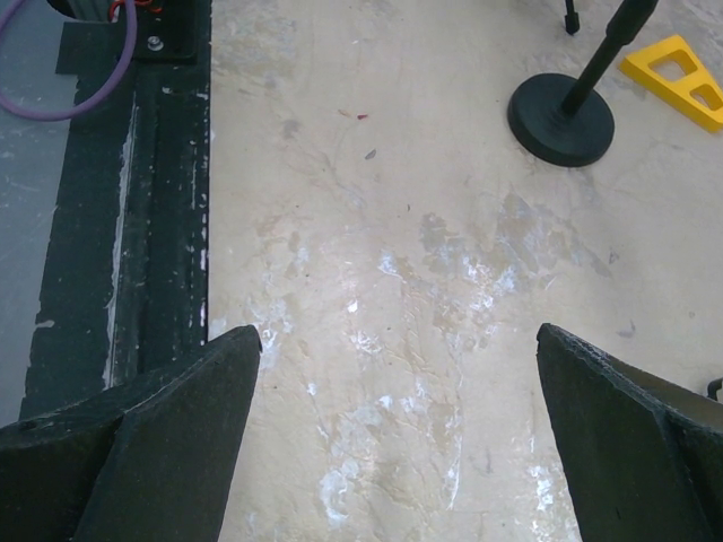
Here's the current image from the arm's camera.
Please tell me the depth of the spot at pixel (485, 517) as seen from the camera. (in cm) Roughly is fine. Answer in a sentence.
The camera's distance to the spot at pixel (485, 517) comes out to 32 centimeters.
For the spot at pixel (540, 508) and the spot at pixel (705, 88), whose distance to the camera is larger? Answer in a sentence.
In terms of distance to the camera, between the spot at pixel (540, 508) and the spot at pixel (705, 88) the larger belongs to the spot at pixel (705, 88).
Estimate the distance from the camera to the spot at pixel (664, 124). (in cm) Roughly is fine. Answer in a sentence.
Relative to the camera, the spot at pixel (664, 124) sits at a depth of 50 centimeters.
